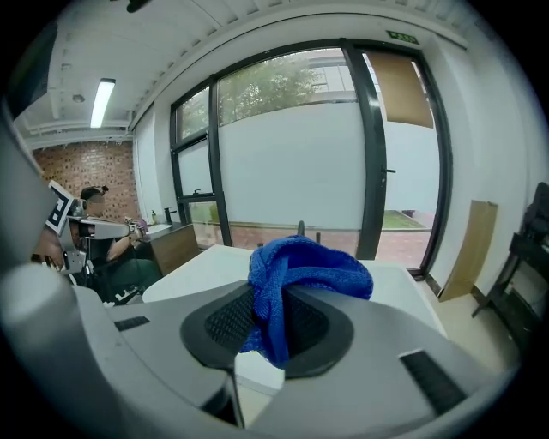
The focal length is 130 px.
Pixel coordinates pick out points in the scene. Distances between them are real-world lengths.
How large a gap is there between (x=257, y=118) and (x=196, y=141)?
0.786 m

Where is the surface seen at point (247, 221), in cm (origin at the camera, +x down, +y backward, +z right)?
(3.1, -134.9, -30.7)

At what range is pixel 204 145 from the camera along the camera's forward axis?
4.096 ft

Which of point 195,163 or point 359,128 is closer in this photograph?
point 359,128

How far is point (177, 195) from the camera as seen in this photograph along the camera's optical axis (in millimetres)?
1514

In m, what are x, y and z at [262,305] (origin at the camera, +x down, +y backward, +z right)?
(0.068, -0.089, -0.011)

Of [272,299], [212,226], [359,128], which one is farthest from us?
[212,226]

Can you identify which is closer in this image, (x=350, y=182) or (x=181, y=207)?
(x=350, y=182)

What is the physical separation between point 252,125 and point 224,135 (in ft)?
1.118

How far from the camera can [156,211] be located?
138.6 centimetres

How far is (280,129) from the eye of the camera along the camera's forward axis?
3.269 ft

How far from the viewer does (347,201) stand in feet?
3.246

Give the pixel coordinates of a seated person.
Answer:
[132,272]

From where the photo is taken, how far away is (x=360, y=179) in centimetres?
91.0

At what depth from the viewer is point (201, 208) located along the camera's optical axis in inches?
62.01

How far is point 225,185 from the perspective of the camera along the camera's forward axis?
1321 millimetres

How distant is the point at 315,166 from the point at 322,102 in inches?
22.29

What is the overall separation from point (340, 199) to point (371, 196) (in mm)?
257
